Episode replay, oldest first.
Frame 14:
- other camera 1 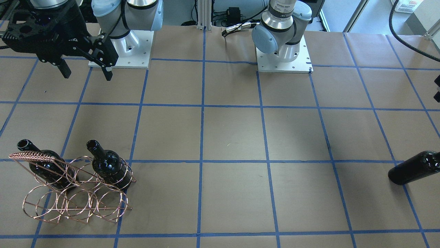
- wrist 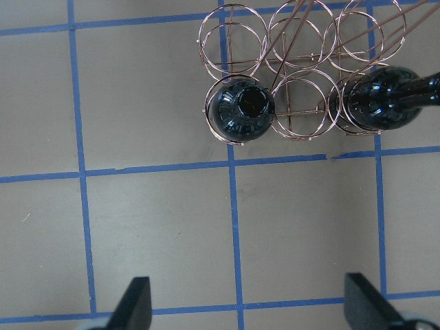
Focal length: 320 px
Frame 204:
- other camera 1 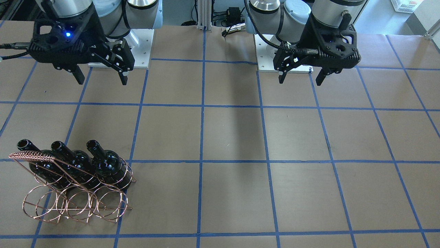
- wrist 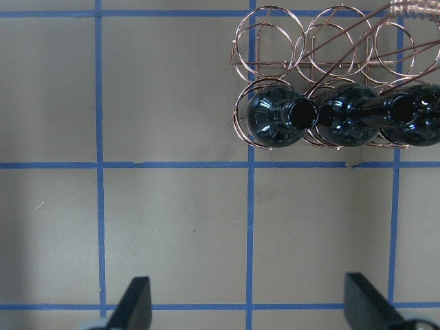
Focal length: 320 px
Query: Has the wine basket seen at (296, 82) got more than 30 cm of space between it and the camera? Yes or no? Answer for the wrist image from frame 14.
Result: yes
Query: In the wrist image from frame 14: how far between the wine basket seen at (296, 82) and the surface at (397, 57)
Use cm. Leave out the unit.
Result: 16.9
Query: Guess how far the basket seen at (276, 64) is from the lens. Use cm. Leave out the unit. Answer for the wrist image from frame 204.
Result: 50.5
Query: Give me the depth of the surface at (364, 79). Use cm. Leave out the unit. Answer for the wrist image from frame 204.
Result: 50.8
